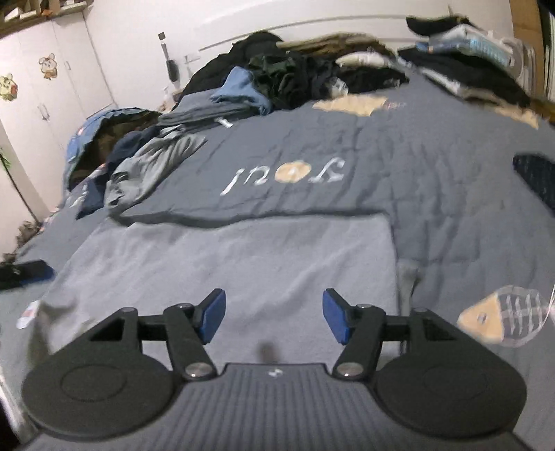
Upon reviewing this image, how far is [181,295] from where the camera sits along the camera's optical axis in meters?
0.247

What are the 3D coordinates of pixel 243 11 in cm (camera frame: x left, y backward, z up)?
(20.3, -121.6, 144.5)

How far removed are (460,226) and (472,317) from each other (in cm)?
12.0

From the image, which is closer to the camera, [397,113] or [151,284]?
[151,284]

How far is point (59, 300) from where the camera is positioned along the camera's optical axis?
297 mm

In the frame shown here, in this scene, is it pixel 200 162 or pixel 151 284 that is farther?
pixel 200 162

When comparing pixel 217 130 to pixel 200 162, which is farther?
pixel 217 130

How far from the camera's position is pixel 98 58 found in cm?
160.1

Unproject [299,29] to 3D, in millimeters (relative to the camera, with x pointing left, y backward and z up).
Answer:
(-159, -1237, 1269)

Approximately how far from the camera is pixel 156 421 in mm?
37

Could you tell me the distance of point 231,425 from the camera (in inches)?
1.53

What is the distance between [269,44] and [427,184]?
1252 millimetres

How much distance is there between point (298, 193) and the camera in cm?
36.3

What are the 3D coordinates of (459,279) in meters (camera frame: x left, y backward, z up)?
(-0.178, -0.198, -0.045)

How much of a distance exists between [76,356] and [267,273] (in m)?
0.197

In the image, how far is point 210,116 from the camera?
707mm

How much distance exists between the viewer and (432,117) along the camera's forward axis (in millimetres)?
478

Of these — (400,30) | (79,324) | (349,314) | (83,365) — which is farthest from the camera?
(400,30)

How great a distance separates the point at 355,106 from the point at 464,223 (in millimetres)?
506

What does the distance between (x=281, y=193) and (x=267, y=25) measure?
1553mm

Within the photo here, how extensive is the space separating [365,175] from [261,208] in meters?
0.161

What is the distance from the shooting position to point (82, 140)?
0.897 metres

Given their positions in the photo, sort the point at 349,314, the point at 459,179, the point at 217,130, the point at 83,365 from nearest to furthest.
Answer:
the point at 83,365 → the point at 349,314 → the point at 459,179 → the point at 217,130
